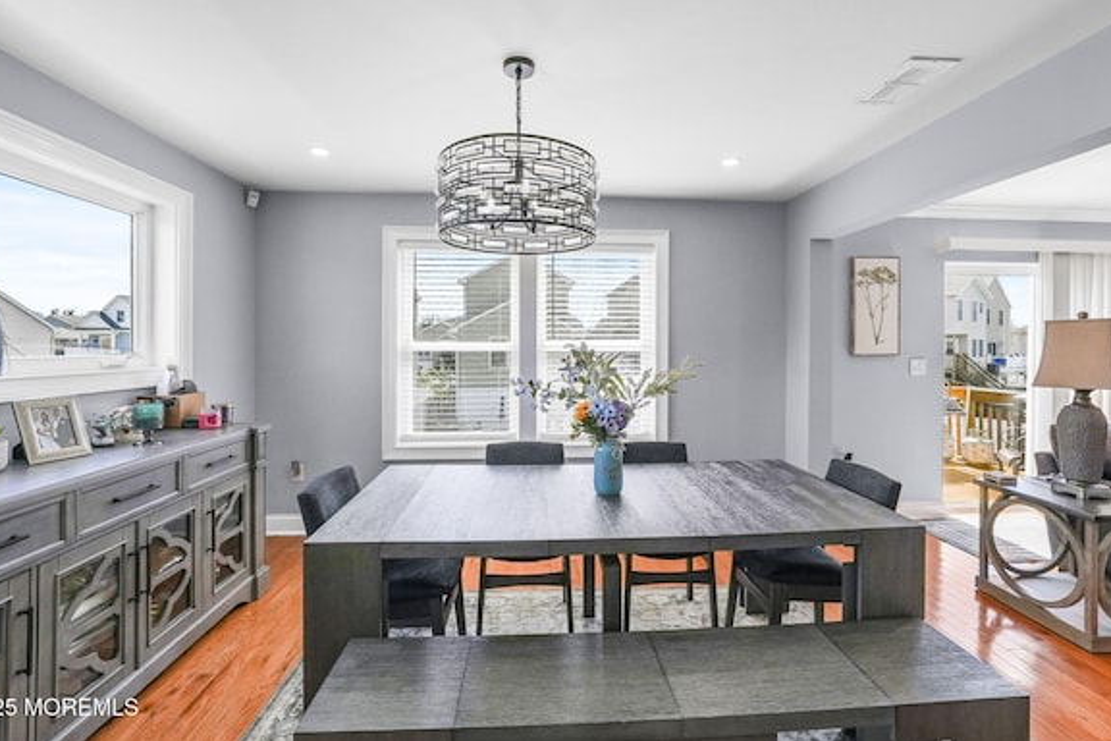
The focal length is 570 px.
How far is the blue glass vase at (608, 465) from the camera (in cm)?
232.8
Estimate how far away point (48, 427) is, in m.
2.24
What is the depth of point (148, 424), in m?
2.72
